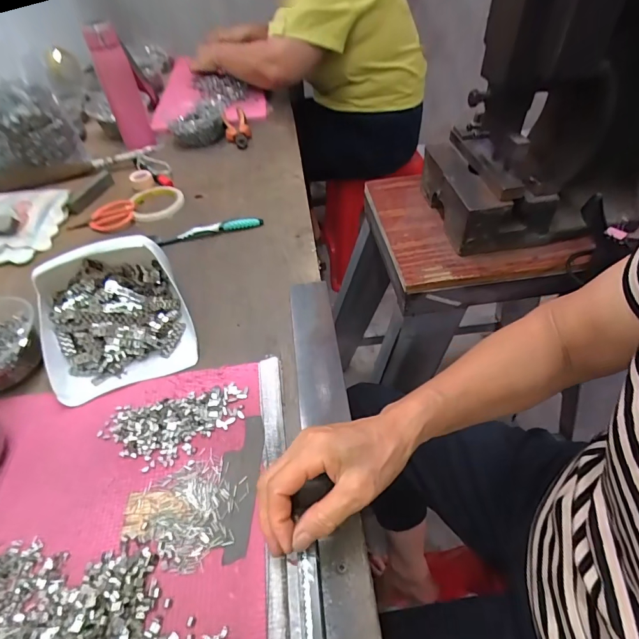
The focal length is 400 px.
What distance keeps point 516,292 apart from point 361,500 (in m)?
0.447

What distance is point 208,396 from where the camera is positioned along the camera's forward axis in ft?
1.315

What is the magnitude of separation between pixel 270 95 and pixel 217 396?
36.15 inches

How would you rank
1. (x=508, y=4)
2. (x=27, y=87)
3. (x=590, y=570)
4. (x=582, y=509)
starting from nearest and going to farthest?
(x=590, y=570) → (x=582, y=509) → (x=508, y=4) → (x=27, y=87)

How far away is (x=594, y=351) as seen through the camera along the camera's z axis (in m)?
0.349

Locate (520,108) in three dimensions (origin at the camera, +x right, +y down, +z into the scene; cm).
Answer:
(26.1, -27.5, 51.6)

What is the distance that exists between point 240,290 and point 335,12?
41.72 inches

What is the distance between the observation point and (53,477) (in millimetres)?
364

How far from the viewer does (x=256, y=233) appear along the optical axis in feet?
2.026

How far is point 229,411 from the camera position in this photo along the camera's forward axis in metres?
0.391

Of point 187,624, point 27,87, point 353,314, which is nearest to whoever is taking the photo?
point 187,624

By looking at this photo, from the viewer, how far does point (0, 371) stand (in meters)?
0.417

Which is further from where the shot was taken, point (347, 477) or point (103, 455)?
point (103, 455)

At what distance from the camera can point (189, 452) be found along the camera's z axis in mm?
367

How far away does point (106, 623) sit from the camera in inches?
10.87

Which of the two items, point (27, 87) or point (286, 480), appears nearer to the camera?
point (286, 480)

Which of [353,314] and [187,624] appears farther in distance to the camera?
[353,314]

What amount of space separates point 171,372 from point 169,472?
123 mm

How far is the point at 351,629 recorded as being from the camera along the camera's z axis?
0.281 m

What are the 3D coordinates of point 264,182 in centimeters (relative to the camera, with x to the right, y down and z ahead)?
(-9.9, -24.7, 71.1)

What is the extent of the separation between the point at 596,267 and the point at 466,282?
190 mm

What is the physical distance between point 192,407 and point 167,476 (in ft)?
0.219

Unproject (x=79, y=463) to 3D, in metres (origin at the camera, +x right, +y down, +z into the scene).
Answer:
(-0.225, 0.135, 0.370)
